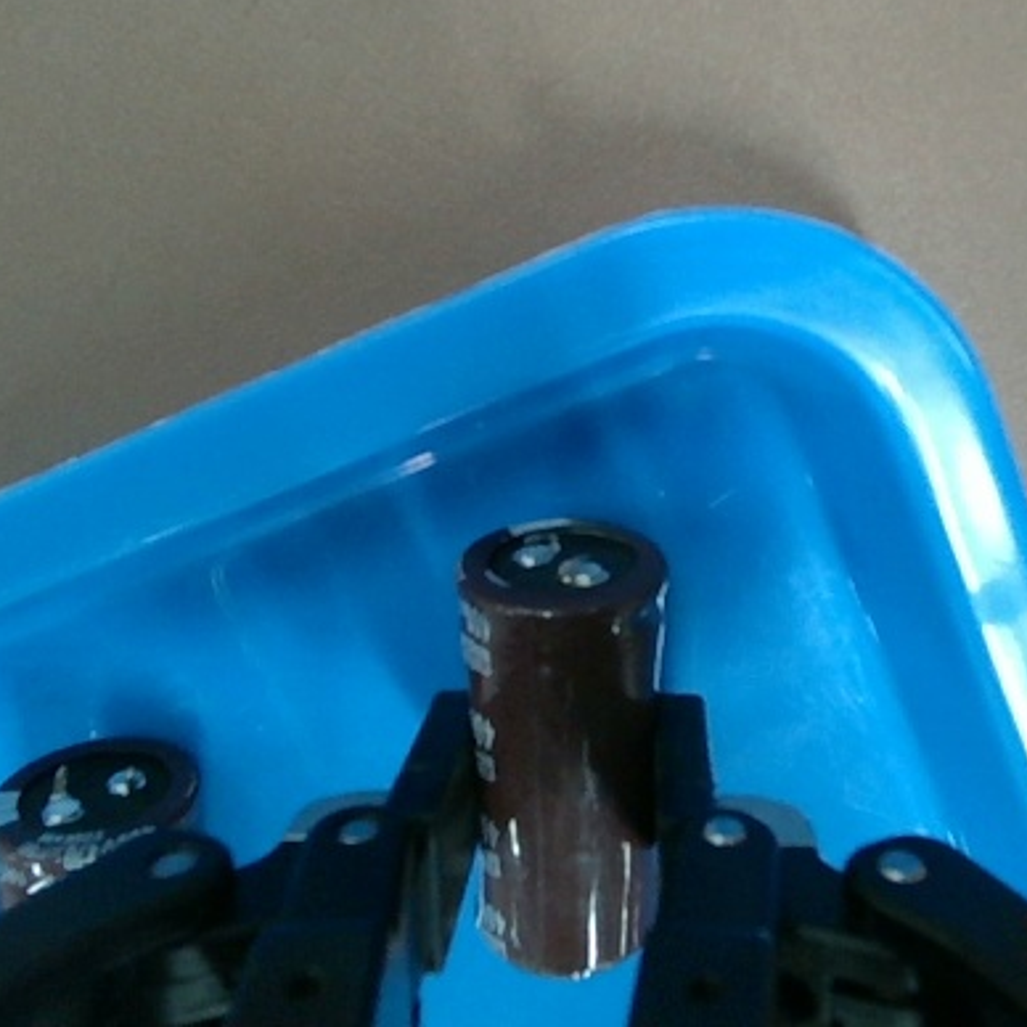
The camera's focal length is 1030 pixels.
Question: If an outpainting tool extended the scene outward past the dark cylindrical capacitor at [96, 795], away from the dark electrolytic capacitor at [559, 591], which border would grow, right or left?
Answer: left

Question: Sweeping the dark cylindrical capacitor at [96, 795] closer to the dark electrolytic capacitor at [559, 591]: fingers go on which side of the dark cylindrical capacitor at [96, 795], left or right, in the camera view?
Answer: left

